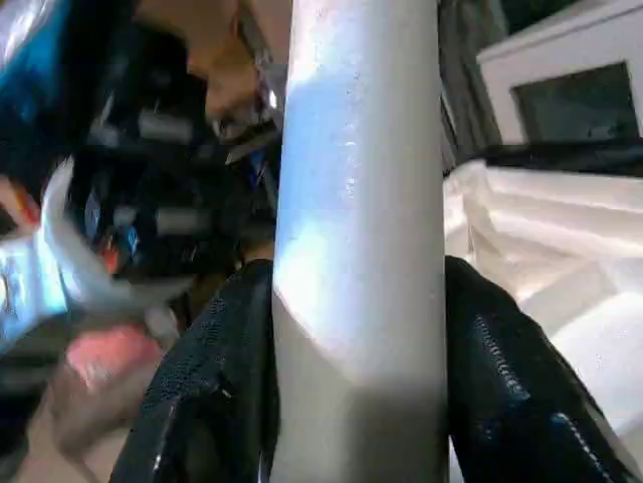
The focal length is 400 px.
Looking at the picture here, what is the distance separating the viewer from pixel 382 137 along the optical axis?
3.25 inches

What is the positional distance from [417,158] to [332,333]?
0.132 feet

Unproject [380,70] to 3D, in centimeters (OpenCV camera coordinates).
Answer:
(1.2, -3.7, 8.5)

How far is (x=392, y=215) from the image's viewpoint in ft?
0.263

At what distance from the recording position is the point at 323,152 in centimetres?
8.5

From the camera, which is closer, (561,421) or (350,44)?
(561,421)

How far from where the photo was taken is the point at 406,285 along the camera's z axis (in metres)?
0.078

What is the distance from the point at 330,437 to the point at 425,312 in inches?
1.19

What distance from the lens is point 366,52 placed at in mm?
86

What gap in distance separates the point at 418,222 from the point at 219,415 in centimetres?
5.2

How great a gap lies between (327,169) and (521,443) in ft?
0.197

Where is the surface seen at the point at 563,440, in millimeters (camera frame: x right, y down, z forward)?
(34, 27, 56)

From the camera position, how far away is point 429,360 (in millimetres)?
78

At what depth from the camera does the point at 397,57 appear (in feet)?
0.282

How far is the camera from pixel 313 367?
0.078 m

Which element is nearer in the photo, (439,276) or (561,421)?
(561,421)

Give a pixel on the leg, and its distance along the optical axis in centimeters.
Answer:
(362, 231), 7.9 centimeters
